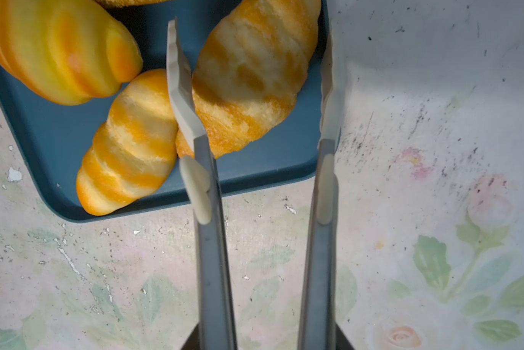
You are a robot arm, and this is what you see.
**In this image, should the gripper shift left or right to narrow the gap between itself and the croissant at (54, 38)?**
left

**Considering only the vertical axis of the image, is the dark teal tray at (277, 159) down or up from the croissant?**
down

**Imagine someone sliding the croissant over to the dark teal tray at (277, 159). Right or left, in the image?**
right

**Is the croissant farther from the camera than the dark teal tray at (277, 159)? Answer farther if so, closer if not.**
closer

